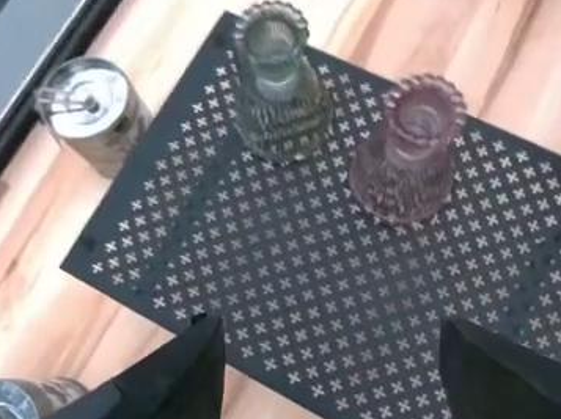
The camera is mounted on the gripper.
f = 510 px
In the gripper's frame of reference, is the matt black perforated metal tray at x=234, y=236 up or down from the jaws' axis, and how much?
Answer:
Down: 45 millimeters.
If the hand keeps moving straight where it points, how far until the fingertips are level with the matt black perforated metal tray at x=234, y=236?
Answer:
216 millimeters.
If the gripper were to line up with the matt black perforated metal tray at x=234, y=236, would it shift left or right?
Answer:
Left.
